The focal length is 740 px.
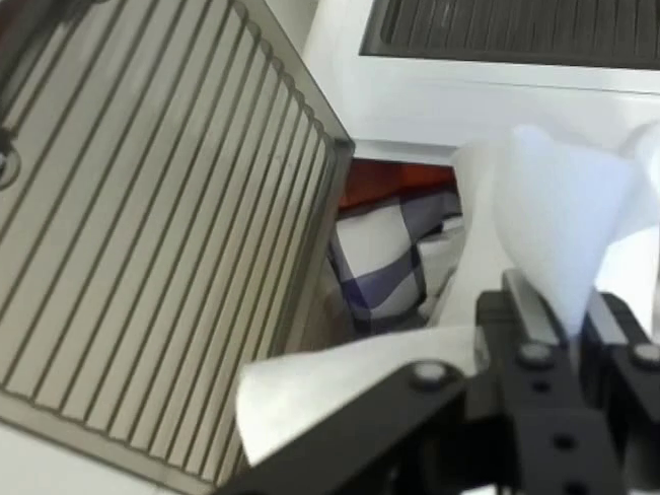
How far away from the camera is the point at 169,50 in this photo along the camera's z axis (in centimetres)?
29.6

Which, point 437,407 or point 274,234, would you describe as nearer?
point 437,407

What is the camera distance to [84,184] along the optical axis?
26.5cm

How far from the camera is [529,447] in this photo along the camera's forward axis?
0.311 feet

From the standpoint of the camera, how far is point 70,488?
682mm

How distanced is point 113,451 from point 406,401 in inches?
7.31

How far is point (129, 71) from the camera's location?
0.28 meters

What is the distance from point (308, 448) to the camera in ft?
0.34

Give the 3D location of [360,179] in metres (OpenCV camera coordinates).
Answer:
(0.021, -0.045, 0.489)

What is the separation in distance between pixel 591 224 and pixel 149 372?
0.20m

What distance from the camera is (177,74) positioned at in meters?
0.30

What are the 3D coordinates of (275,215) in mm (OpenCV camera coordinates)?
(-26, -16, 366)

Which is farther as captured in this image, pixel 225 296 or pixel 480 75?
pixel 480 75

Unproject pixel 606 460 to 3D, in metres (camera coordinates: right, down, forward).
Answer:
(0.035, 0.027, 0.092)

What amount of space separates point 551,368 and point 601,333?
0.02 m

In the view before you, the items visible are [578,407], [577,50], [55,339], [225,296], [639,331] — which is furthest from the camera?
[577,50]

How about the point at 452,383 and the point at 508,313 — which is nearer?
the point at 452,383

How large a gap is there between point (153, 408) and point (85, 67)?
0.417ft

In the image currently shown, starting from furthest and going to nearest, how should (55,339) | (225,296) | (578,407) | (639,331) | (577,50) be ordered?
(577,50)
(225,296)
(55,339)
(639,331)
(578,407)

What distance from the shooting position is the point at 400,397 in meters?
0.11

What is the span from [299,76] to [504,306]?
9.45 inches

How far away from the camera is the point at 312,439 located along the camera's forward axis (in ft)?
0.35

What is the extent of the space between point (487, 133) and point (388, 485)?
31.8 centimetres
